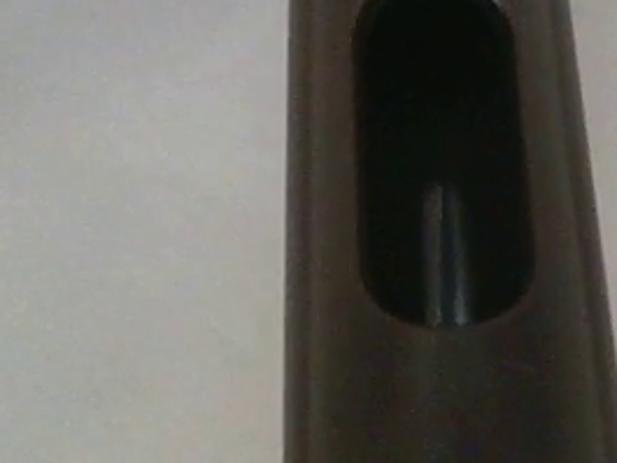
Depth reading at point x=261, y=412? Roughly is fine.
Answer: 11 centimeters
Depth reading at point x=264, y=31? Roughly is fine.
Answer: 12 centimeters
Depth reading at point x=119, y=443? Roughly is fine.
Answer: 12 centimeters
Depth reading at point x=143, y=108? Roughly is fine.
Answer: 12 centimeters
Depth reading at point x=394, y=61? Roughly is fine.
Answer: 8 centimeters
